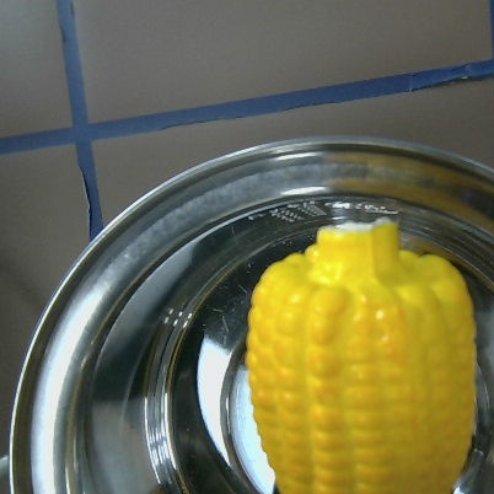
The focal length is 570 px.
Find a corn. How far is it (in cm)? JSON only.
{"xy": [361, 349], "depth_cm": 12.0}
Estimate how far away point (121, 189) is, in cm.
33.4
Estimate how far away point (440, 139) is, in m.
0.31
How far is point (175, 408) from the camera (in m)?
0.28
